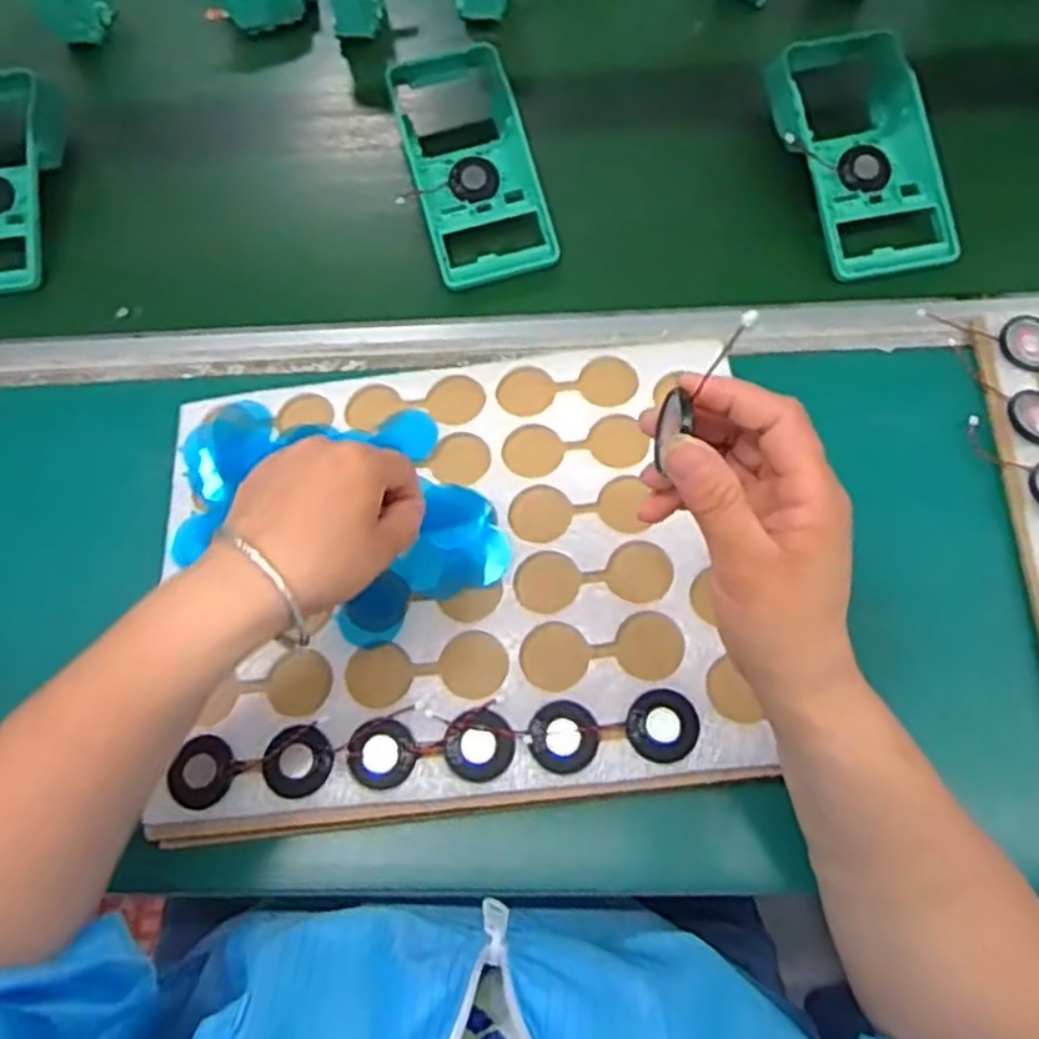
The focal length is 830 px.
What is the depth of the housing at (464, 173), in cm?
57.2
